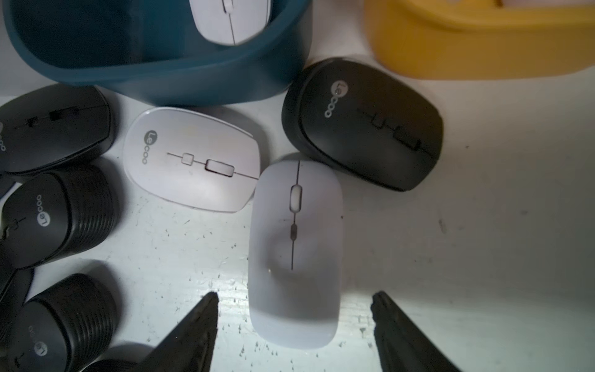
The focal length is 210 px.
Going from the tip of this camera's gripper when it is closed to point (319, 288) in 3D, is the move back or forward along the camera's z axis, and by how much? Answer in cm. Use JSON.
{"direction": "forward", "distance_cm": 2.3}

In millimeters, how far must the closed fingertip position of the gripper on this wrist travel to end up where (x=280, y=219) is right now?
43

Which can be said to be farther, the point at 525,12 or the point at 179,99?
the point at 179,99

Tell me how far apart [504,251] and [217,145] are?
0.613ft

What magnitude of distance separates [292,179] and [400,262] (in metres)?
0.086

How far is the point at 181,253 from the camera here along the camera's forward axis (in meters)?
0.156

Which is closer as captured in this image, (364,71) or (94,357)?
(364,71)

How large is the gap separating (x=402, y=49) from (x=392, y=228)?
97 millimetres

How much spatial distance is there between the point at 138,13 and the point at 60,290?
0.200 m

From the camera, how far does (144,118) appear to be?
13.4 centimetres

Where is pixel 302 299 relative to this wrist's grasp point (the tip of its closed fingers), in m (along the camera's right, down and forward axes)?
(0.003, 0.011, 0.024)

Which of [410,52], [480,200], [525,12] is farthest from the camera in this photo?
[480,200]

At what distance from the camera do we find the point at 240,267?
0.150 meters

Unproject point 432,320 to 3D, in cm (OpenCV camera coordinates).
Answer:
(8.6, 8.0, 13.0)

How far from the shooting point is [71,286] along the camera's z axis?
0.146 meters

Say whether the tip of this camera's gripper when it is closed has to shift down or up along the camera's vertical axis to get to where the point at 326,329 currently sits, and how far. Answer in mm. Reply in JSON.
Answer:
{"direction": "down", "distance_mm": 28}

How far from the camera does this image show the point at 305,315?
0.120 metres

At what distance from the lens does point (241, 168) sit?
0.441 feet

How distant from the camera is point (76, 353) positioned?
136 millimetres

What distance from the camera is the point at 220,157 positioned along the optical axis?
131 mm

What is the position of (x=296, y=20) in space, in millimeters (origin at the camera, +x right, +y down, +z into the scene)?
(1, -62, 84)

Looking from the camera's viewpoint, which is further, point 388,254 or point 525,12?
point 388,254

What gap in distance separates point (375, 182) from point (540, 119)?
11.0 cm

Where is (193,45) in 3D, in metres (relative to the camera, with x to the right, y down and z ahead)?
(-0.079, -0.099, 0.160)

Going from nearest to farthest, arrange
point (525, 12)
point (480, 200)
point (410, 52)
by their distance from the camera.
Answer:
point (525, 12)
point (410, 52)
point (480, 200)

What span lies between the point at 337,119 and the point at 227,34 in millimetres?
97

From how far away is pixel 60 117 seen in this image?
0.148 meters
